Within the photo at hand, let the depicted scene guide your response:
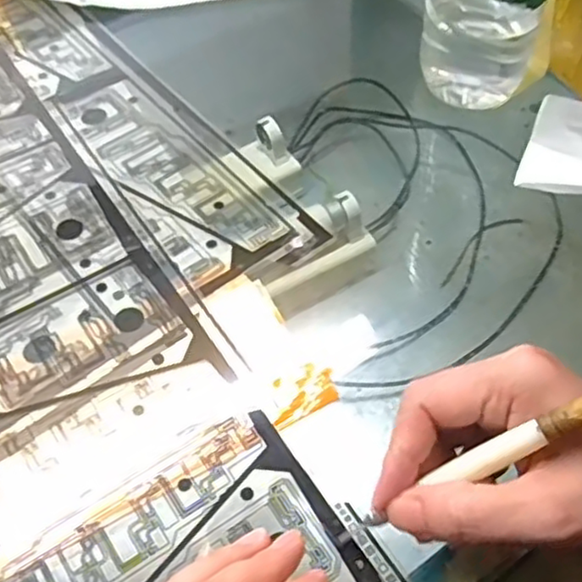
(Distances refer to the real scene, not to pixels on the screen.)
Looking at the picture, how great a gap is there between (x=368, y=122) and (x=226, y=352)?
371mm

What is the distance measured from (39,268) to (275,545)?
0.184m

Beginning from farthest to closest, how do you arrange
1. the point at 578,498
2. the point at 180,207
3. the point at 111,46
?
the point at 111,46
the point at 180,207
the point at 578,498

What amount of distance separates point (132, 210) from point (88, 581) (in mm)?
183

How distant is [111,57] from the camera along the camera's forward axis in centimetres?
43.8

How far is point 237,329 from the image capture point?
316 mm

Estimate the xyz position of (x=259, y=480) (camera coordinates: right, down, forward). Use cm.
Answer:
(-1.2, 7.8, 27.6)

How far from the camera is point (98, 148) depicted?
0.391 metres

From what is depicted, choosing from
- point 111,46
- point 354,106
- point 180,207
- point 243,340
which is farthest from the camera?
point 354,106

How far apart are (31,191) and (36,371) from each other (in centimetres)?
11.1

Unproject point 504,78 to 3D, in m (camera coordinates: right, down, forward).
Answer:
(0.132, -0.130, 0.409)

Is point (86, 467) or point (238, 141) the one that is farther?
point (238, 141)

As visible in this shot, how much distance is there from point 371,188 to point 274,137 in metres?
0.098

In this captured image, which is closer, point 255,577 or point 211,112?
point 255,577

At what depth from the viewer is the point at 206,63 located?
2.116 feet

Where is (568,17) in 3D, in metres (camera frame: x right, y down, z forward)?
(0.163, -0.161, 0.388)

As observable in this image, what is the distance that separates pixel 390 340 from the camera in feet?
1.701

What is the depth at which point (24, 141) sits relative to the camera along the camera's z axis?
0.398 metres

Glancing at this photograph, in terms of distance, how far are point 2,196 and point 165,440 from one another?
0.558 feet

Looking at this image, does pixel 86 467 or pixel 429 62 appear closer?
pixel 86 467

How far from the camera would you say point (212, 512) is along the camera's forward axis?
0.889 feet

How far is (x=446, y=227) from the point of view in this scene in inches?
22.42

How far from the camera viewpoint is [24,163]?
388mm
